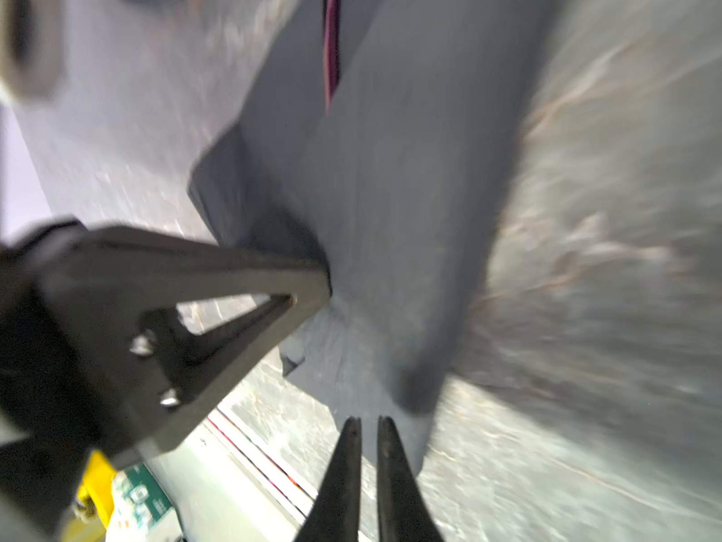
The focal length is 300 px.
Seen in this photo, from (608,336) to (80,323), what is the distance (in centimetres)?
13.6

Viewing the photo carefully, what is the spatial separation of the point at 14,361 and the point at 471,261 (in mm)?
113

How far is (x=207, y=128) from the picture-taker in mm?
153

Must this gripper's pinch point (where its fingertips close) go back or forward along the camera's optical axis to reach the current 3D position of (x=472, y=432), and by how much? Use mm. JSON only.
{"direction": "forward", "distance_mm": 17}

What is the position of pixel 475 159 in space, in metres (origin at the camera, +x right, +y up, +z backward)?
(0.031, 0.028, -0.081)

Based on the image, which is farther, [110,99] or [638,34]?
[110,99]

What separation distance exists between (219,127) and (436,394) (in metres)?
0.149

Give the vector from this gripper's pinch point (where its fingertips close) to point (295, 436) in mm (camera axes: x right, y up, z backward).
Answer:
(-43, -53, -105)

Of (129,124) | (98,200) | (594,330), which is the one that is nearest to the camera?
(594,330)

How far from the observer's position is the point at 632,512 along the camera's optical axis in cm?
8.8

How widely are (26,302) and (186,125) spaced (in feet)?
0.396

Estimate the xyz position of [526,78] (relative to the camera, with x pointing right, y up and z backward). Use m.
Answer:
(0.039, 0.042, -0.069)

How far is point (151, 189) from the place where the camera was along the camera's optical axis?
0.714 feet

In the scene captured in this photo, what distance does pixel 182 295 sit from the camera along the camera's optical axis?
0.094m

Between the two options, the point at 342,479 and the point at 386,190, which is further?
the point at 386,190

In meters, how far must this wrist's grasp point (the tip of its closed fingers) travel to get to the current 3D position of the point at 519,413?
0.051

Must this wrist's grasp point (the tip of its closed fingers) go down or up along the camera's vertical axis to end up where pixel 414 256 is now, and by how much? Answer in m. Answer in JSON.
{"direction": "up", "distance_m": 0.052}

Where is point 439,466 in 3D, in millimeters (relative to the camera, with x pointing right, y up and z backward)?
(33, -77, -129)

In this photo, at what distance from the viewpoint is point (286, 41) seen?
10.5 cm

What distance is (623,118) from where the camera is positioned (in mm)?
62

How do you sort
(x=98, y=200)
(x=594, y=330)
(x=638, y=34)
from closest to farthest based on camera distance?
1. (x=638, y=34)
2. (x=594, y=330)
3. (x=98, y=200)

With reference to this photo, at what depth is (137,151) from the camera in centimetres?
21.2

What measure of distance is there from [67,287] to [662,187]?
0.458 ft

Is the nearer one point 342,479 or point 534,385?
point 342,479

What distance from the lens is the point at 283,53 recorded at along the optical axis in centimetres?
10.7

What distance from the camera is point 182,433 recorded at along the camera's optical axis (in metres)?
0.109

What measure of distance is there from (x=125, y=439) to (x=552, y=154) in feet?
0.479
